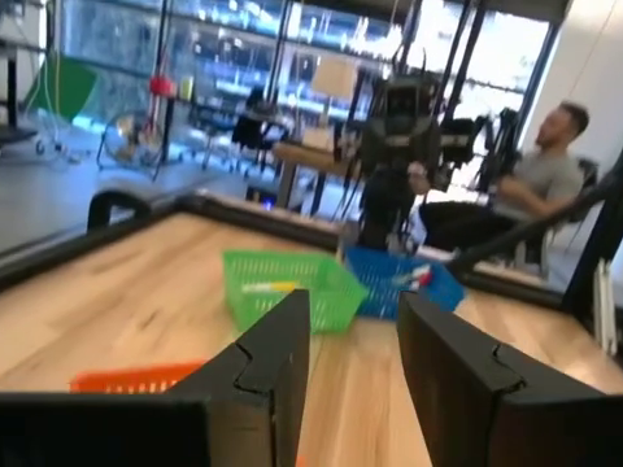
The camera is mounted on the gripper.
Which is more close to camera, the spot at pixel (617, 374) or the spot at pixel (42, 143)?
the spot at pixel (617, 374)
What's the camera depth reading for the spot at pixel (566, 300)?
approx. 71.0 centimetres
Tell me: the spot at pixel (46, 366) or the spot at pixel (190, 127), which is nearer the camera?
the spot at pixel (46, 366)
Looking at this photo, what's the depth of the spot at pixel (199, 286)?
approx. 53.0 centimetres
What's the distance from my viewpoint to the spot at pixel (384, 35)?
approx. 420.6 centimetres
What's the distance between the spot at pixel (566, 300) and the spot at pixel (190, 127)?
approx. 432.2 centimetres
